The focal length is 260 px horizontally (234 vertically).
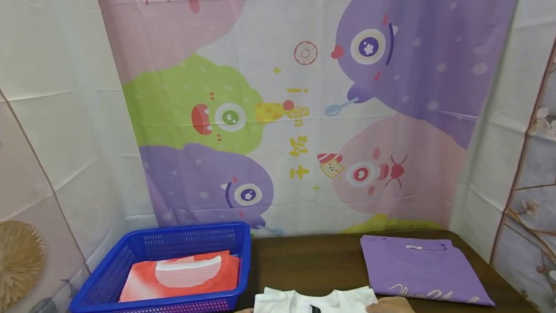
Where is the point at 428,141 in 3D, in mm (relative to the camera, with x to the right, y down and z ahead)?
(430, -50, 723)

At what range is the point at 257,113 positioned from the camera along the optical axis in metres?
0.680

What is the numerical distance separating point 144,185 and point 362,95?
2.093 ft

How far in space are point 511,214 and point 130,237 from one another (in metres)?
0.955

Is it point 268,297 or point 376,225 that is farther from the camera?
point 376,225

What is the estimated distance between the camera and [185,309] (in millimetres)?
530

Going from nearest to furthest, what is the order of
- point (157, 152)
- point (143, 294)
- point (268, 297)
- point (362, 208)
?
1. point (268, 297)
2. point (143, 294)
3. point (157, 152)
4. point (362, 208)

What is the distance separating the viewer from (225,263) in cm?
69.3

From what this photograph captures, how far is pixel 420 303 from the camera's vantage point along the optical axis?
0.580 meters

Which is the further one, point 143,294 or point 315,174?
point 315,174

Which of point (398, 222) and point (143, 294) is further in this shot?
point (398, 222)

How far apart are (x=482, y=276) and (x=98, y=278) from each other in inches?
36.74

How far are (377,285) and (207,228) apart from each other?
48.0 cm

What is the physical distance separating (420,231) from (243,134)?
2.266 ft

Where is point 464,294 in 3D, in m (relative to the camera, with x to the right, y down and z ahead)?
(0.421, 0.345, 0.549)

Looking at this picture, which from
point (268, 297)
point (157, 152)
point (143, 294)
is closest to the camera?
point (268, 297)

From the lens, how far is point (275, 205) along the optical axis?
2.642ft

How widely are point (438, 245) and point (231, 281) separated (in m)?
0.594

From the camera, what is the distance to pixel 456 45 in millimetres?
615

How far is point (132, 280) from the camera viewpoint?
25.43 inches

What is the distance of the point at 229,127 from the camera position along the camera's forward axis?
2.281ft

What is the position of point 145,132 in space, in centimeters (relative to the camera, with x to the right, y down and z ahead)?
(-36.4, -7.3, 72.5)

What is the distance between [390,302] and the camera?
0.483 metres
